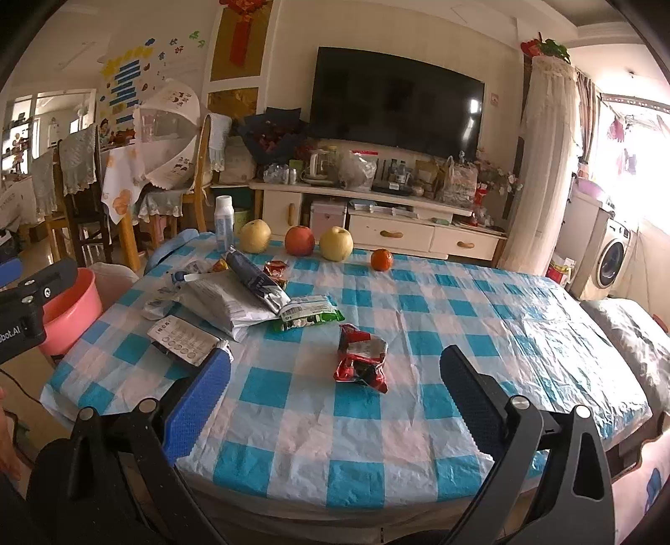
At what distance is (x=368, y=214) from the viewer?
154.1 centimetres

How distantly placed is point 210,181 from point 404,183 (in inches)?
51.42

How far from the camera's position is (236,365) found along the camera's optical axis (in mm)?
308

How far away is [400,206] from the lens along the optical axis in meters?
1.614

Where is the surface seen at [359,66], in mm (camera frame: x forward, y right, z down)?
(1287, 146, -1408)

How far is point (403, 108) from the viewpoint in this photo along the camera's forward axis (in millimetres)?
1431

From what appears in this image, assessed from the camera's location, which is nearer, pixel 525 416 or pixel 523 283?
pixel 525 416

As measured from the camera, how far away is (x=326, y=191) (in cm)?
147.8

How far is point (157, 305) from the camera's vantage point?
35.3 centimetres

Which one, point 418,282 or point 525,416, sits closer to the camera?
point 525,416

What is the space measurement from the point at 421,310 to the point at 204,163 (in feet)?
4.762

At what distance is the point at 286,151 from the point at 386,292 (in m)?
1.345

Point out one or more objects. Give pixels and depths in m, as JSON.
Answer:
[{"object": "crumpled red wrapper", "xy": [362, 359], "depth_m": 0.303}]

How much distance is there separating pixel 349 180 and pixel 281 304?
1244 mm

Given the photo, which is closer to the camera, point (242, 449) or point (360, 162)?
point (242, 449)

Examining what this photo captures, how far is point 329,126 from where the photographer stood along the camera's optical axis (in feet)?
4.972

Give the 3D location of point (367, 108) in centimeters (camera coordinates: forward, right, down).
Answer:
(144.2, 20.4, -112.4)

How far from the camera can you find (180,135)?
50.19 inches
